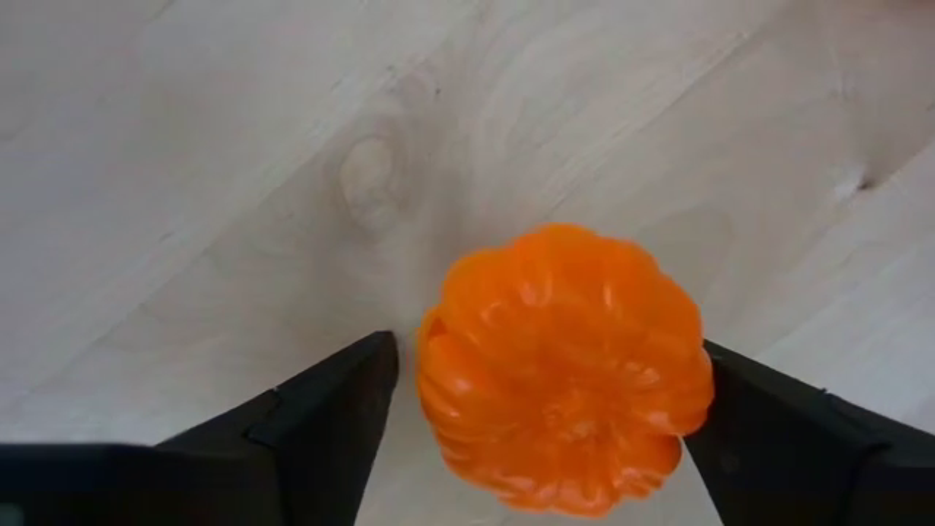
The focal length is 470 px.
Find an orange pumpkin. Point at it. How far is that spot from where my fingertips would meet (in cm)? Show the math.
Where the fingertips would meet: pixel (515, 350), depth ≈ 11.0 cm
Orange pumpkin: pixel (566, 385), depth ≈ 7.6 cm
Forward = object depth − fingertip depth = 7.6 − 11.0 = -3.4 cm
Right of the fingertips ≈ 0.5 cm
Down from the fingertips ≈ 0.0 cm
Distance = √(forward² + right² + down²) = √((-3.4)² + 0.5² + 0.0²) = 3.4 cm
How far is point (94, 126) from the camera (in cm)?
9.6
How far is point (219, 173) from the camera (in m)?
0.097
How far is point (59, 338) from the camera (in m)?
0.096
